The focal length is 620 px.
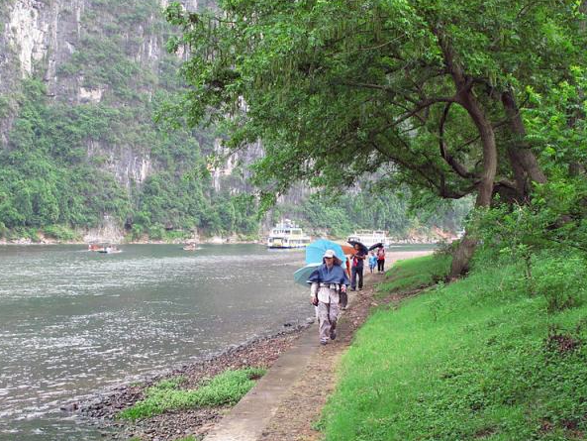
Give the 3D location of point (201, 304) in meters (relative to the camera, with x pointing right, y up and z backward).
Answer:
(-3.94, -3.61, -26.41)

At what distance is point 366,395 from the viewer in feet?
23.3

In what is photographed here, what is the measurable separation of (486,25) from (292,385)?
8.92 metres

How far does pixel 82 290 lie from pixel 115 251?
45.9 metres

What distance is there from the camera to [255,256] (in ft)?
235

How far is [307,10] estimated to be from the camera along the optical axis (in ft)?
35.0

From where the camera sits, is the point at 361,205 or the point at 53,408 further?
the point at 361,205

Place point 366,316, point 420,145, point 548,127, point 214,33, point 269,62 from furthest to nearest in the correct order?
point 420,145, point 366,316, point 214,33, point 269,62, point 548,127

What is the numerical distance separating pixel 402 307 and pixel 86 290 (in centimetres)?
2143

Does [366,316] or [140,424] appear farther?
[366,316]

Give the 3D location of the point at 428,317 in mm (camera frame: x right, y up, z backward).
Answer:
(2646, -1908, -12104)

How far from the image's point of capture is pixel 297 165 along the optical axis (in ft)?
57.9

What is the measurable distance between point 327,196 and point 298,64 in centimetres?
1474

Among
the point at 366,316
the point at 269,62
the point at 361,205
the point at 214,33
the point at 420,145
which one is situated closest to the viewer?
the point at 269,62

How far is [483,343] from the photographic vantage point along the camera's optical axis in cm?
831

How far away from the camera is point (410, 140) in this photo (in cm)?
2106

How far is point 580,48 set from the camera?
1483 cm

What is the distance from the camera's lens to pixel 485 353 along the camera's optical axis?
7.73 meters

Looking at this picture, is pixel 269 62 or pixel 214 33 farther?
pixel 214 33

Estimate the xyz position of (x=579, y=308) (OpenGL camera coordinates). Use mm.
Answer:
(3995, -1231, -8603)

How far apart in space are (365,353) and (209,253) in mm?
70551

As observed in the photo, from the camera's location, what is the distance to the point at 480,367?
7109 mm

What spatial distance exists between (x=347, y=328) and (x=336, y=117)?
5.10 meters
